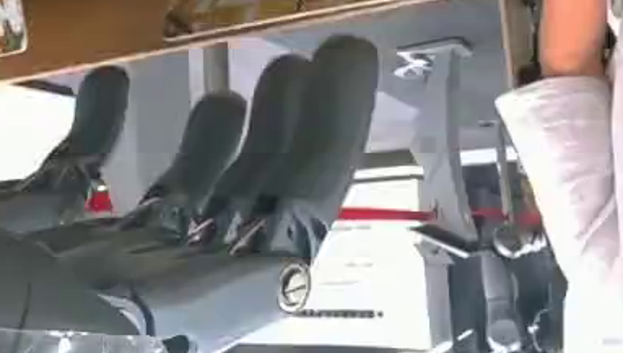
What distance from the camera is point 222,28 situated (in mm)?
126

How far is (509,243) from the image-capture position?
2.077m

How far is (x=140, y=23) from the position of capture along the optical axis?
0.571 feet

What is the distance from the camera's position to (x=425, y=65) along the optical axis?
10.544ft

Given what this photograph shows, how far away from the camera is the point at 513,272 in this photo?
204.8cm

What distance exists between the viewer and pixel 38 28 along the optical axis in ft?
0.616
